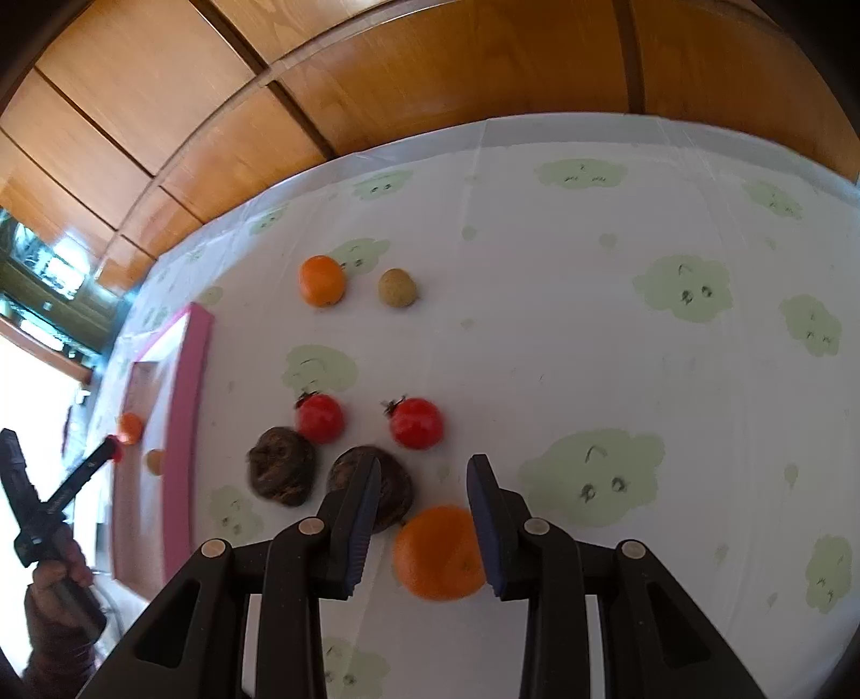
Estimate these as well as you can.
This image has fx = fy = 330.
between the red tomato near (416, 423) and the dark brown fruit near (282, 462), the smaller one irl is the red tomato.
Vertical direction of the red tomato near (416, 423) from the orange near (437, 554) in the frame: up
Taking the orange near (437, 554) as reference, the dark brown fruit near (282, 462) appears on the left side in the photo.
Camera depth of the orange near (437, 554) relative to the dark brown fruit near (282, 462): closer.
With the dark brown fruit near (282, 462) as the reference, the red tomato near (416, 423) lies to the right in the picture.
